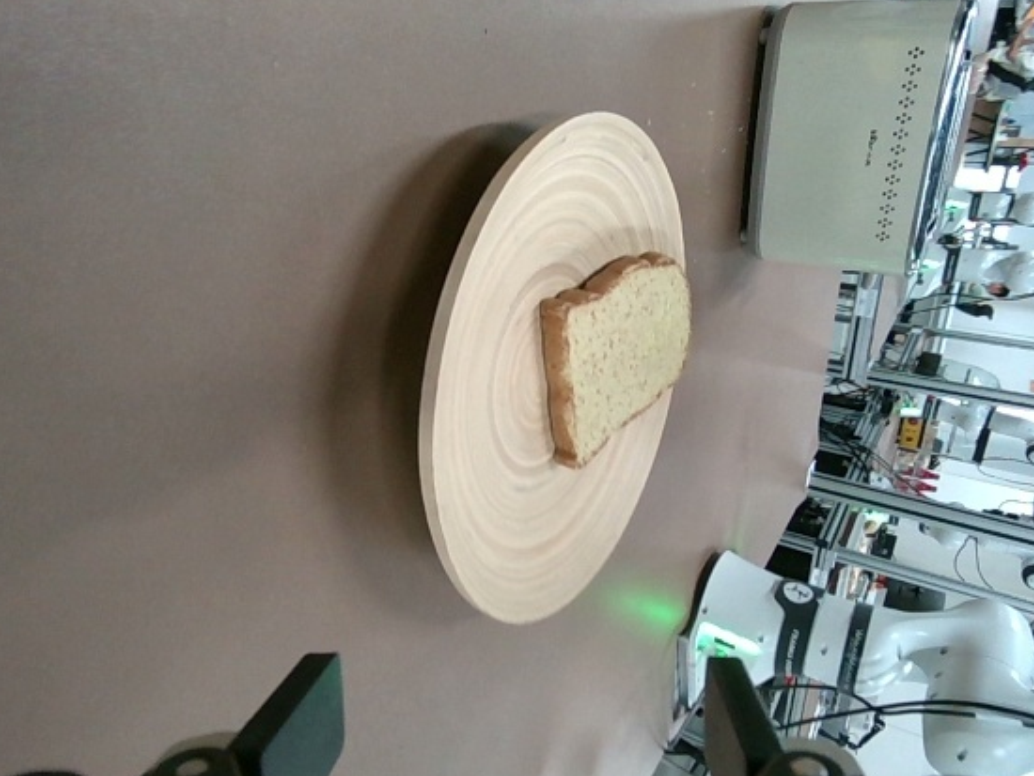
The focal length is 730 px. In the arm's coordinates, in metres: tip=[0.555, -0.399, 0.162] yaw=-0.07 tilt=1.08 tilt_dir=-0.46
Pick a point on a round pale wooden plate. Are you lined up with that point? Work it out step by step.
Round pale wooden plate: pixel (527, 528)
Spot straight below the gripper: (104, 523)
Offset right in the image ≈ 0.216 m
Offset up in the image ≈ -0.114 m
Image right, in the arm's axes = (cos(yaw), sin(yaw)) = (cos(-0.07), sin(-0.07)) = (0.998, -0.070)
Image up, in the arm's axes = (-sin(yaw), cos(yaw)) = (0.070, 0.998)
Move = offset right × image right + offset up × image up = 0.216 × (0.998, -0.070) + (-0.114) × (0.070, 0.998) = (0.208, -0.129) m
New position = tip + move = (0.555, -0.399) + (0.208, -0.129) = (0.763, -0.528) m
Distance to move = √(0.208² + (-0.129)²) = 0.245 m
Lined up (within 0.02 m)? 0.245 ≥ 0.02, so no
